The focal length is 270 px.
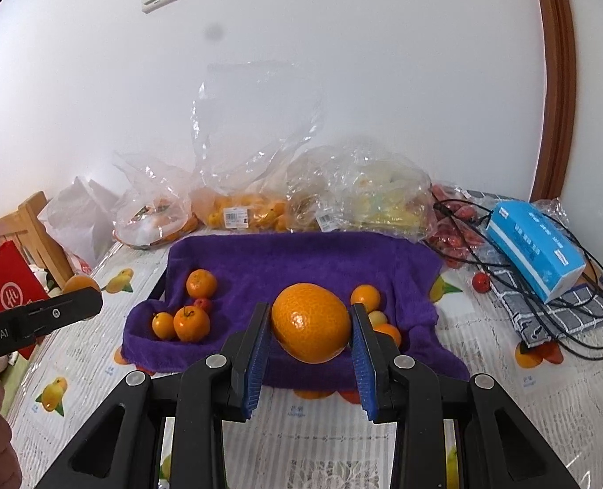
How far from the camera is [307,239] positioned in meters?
0.392

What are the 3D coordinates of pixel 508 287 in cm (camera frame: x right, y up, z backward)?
(27.3, -5.8, -28.0)

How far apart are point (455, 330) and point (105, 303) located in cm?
51.2

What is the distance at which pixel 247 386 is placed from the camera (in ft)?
0.228

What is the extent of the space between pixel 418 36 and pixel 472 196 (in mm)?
313

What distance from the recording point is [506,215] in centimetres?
30.5

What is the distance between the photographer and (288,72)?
0.316 meters

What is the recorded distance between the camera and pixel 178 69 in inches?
16.60

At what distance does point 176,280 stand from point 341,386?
0.266 m

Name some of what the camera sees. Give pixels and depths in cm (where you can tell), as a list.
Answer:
- red bag (5,290)
- checked cloth (570,312)
- blue tissue box (534,246): 25.5 cm
- purple towel (301,259): 39.4 cm

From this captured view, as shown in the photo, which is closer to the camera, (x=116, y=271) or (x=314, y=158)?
(x=314, y=158)

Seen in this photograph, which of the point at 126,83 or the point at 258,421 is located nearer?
the point at 258,421

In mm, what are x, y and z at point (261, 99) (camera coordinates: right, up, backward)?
(-55, 194, -325)

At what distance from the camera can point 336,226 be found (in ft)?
1.371

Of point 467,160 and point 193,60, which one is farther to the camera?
point 467,160

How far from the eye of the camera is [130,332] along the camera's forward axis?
0.266 m

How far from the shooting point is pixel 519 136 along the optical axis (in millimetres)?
402

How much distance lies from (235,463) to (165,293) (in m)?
0.247
